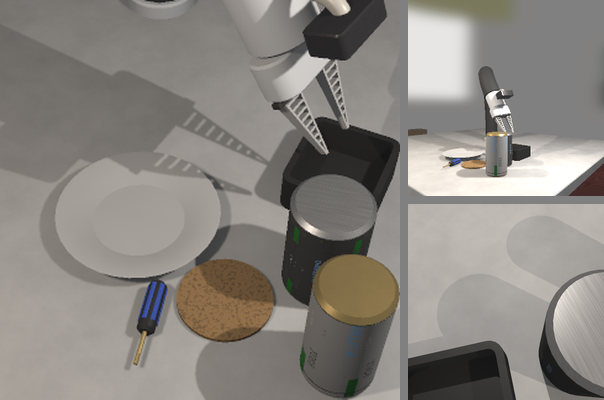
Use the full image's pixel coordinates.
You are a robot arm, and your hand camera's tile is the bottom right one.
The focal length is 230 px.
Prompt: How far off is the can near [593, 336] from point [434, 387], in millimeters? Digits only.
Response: 168

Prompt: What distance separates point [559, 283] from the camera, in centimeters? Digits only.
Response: 25.8

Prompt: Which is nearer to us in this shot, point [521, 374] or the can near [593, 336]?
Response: can near [593, 336]

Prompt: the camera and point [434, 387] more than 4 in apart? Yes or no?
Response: Yes

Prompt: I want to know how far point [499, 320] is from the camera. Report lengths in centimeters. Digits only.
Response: 24.8

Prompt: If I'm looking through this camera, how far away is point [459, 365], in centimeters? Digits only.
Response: 23.3

